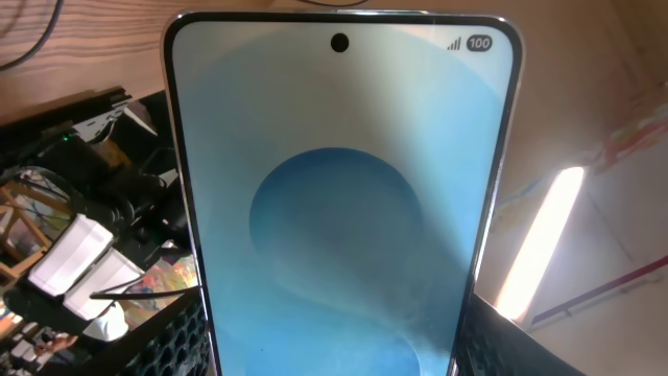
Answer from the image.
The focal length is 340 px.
Operator: Determine the lateral and vertical displacement of the end effector required to align it with the phone located at (341, 106) in the end effector's frame.
a: 2 millimetres right, then 57 millimetres up
b: 2 millimetres right, then 57 millimetres down
Robot: a
